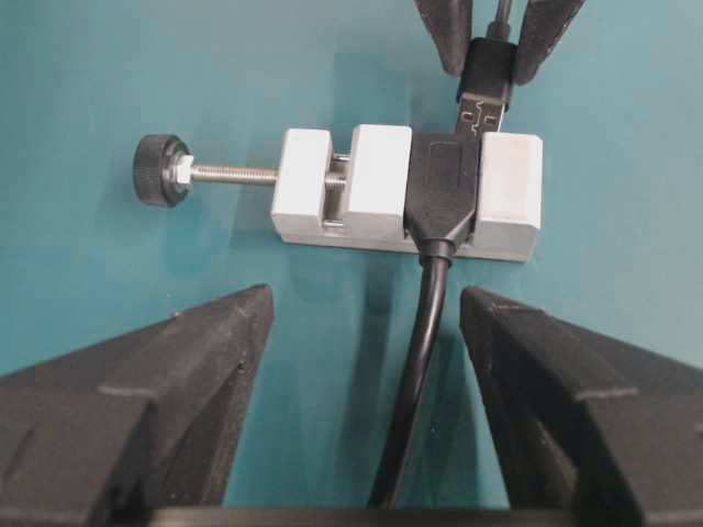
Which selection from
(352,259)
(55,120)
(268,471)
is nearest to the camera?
(268,471)

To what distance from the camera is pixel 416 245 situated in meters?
0.17

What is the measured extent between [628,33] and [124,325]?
0.557 ft

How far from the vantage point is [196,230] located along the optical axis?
0.630 ft

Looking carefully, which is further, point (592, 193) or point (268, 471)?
point (592, 193)

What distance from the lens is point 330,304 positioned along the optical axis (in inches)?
7.12

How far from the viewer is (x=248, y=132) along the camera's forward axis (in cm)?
20.4

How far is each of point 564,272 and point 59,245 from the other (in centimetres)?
13.6

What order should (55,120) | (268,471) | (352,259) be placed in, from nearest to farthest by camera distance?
(268,471)
(352,259)
(55,120)

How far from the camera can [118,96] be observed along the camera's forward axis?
0.698 ft

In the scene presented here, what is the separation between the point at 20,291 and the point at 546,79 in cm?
16.0

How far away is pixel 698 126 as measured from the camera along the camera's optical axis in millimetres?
196

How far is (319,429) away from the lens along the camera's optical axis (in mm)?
168

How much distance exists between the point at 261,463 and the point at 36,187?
0.10m

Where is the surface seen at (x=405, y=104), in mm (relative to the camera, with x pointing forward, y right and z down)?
(205, 20, -45)

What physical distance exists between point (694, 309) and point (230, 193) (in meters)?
0.13

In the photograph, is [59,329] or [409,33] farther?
[409,33]

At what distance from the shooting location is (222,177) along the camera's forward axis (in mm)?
180

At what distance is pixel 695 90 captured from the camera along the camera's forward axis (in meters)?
0.20

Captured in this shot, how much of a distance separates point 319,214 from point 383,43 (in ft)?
0.24

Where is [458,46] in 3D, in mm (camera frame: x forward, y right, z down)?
(174, 30, -53)

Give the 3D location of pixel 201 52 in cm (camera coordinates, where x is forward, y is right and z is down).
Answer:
(21.8, -4.3, -6.5)

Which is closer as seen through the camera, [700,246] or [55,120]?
[700,246]
